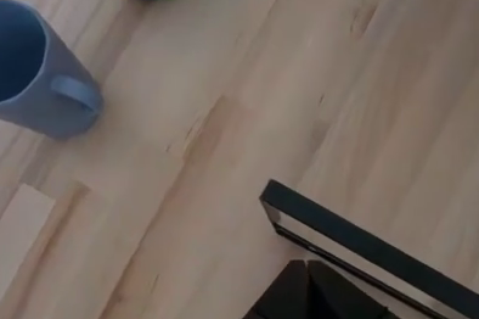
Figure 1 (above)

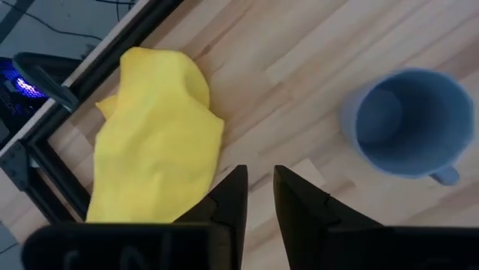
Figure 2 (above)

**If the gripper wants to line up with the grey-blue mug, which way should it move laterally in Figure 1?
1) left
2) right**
1)

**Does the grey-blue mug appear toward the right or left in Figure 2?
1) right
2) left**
1)

